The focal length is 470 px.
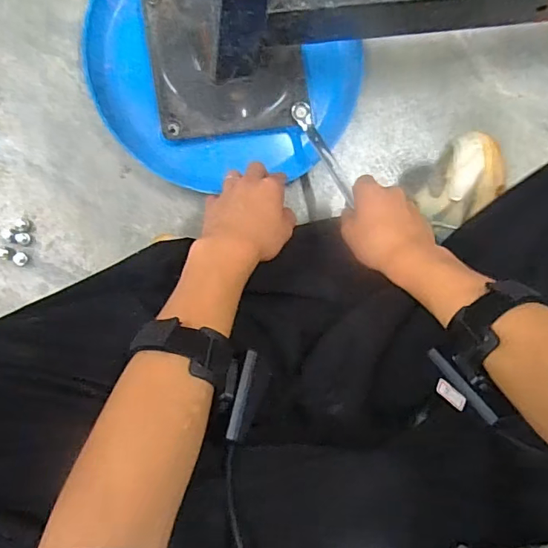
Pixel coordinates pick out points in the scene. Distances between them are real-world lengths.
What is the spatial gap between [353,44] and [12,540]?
55.0 cm

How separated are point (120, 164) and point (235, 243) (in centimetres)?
22.7

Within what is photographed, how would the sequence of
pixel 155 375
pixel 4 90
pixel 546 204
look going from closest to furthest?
1. pixel 155 375
2. pixel 546 204
3. pixel 4 90

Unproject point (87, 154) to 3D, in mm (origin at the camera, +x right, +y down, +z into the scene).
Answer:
(-208, -131, 519)

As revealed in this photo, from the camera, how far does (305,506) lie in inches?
13.51

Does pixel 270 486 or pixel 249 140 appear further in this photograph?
pixel 249 140

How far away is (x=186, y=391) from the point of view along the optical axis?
0.932 ft

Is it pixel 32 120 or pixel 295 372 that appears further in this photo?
pixel 32 120

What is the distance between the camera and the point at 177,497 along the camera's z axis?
0.887 feet

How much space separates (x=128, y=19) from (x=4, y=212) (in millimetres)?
251

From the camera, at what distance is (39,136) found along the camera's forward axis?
1.686 feet

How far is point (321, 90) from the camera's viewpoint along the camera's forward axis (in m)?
0.55

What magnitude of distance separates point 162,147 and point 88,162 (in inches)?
3.37

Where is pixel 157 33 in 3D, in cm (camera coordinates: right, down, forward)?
(-12.6, -25.1, 50.5)

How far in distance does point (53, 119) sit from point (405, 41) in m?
0.41

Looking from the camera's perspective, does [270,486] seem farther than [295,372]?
No

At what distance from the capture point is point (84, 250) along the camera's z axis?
514 millimetres

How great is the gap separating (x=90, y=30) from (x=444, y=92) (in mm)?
405

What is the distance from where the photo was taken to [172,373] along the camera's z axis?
0.948 feet

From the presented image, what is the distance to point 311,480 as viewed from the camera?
36.0 cm

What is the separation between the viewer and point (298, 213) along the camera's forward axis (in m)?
0.54

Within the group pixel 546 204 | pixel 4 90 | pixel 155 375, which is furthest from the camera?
pixel 4 90

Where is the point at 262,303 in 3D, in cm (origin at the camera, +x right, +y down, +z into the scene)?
(-1.2, 2.7, 40.5)
